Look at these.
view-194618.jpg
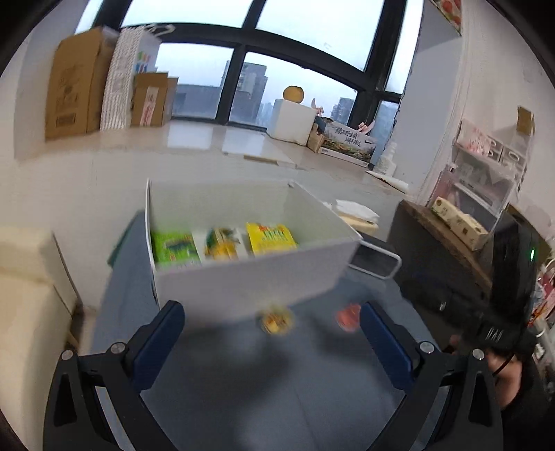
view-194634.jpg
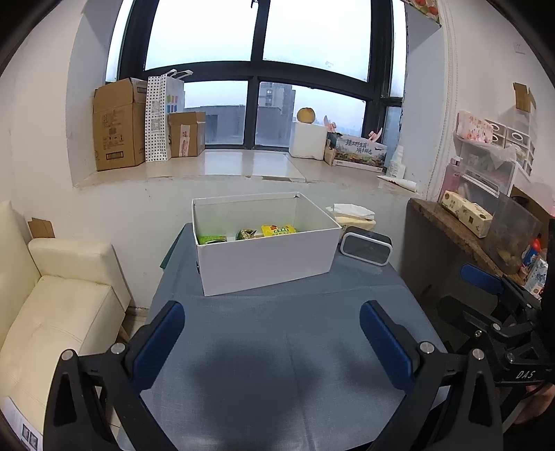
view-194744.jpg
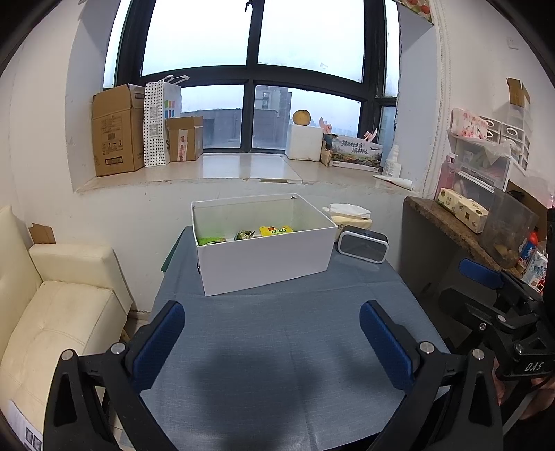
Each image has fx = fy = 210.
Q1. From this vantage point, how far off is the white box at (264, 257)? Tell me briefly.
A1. 39.5 cm.

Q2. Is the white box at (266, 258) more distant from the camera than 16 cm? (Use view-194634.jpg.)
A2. Yes.

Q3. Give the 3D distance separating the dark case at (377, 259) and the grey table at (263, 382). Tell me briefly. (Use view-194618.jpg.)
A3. Just about 33.5 cm.

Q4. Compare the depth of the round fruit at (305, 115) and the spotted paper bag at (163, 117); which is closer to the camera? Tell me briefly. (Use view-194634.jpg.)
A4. The spotted paper bag is in front.

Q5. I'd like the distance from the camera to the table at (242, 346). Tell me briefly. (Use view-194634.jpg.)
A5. That's 30.6 cm.

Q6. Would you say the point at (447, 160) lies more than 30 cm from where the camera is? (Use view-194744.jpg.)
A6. Yes.

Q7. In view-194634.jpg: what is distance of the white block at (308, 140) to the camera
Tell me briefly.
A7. Estimated at 93.5 cm.

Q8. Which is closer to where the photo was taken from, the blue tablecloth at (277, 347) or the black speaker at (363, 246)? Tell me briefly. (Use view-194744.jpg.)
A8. It's the blue tablecloth.

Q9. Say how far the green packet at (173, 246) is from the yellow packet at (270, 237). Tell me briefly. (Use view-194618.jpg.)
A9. I'd say 16.6 cm.

